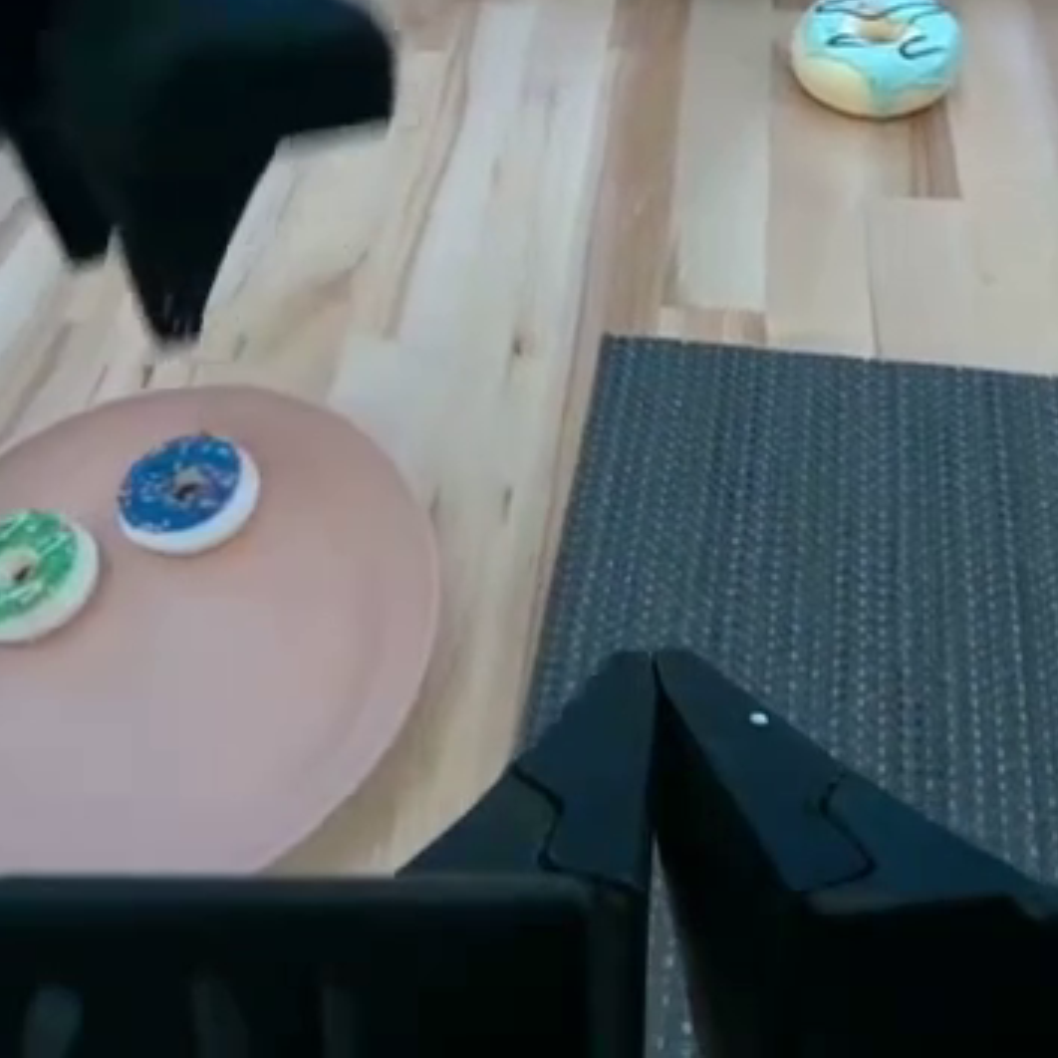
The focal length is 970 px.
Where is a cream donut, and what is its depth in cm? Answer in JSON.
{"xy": [877, 37], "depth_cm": 46.6}
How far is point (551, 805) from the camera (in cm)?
6.9
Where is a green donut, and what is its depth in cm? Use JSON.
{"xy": [13, 563], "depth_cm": 32.8}
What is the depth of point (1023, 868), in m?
0.278
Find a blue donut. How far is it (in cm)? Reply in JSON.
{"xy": [180, 485], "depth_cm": 34.4}
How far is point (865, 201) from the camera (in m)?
0.443
